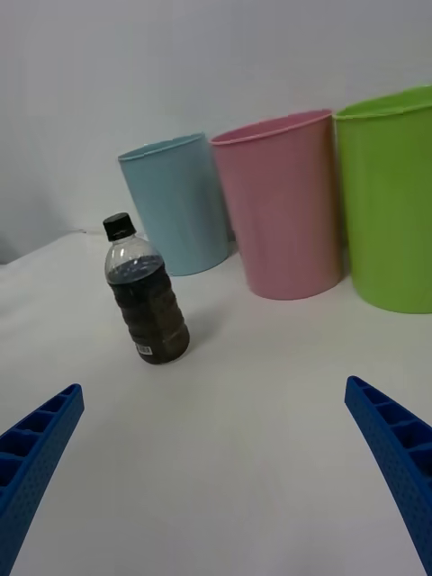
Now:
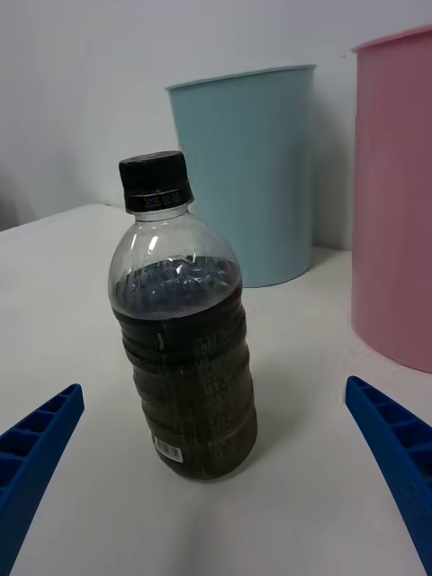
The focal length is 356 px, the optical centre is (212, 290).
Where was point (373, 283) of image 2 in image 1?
[244, 257]
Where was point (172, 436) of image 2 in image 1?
[145, 340]
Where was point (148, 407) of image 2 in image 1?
[131, 328]
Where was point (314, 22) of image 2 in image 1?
[202, 103]
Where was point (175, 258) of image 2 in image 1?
[132, 258]
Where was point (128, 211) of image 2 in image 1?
[109, 240]
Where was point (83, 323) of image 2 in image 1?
[86, 313]
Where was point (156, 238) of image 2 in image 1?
[122, 250]
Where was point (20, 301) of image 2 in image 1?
[38, 309]
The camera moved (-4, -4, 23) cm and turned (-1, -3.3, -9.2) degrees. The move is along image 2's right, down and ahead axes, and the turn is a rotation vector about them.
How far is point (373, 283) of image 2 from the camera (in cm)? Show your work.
Same point in image 1: (244, 257)
Lens distortion: small
With the camera's turn undone = (244, 257) rotated by (1, 3.3, 9.2) degrees = (270, 258)
Disparity in x = 270 - 373 = -103 px
Pixels from centre = 270 - 212 = 58 px
Depth = (focal length × move right - pixels from centre × move ahead) / disparity = (356 × (-4) - 58 × 23) / (-103) = (-1424 - 1334) / (-103) = -2758 / (-103) = 26.8 cm
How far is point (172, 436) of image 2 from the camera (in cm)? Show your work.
Same point in image 1: (145, 340)
Lens distortion: small
With the camera's turn undone = (145, 340) rotated by (1, 3.3, 9.2) degrees = (160, 324)
Disparity in y = 324 - 436 = -112 px
Pixels from centre = 324 - 290 = 34 px
Depth = (focal length × move down - pixels from centre × move ahead) / disparity = (356 × (-4) - 34 × 23) / (-112) = (-1424 - 782) / (-112) = -2206 / (-112) = 19.7 cm
